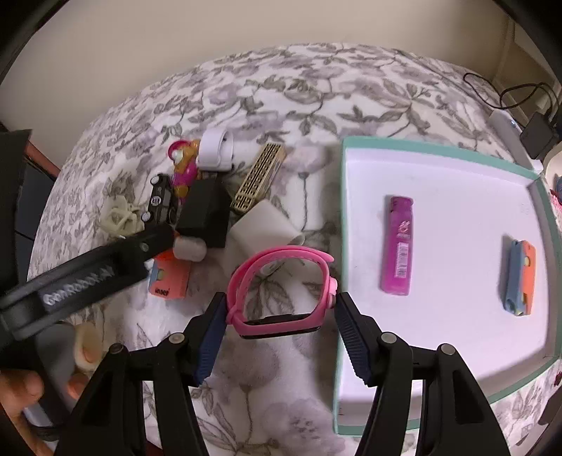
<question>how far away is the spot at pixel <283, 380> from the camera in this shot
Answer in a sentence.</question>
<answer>The estimated depth of the spot at pixel <283, 380> from the camera is 14.1 centimetres.</answer>
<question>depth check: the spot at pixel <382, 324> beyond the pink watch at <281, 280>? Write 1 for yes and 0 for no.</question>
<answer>0</answer>
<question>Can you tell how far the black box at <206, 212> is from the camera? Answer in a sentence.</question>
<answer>The z-distance from the camera to the black box at <206, 212> is 15.7 centimetres.</answer>
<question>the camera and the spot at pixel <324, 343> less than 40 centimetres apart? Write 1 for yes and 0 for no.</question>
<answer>1</answer>
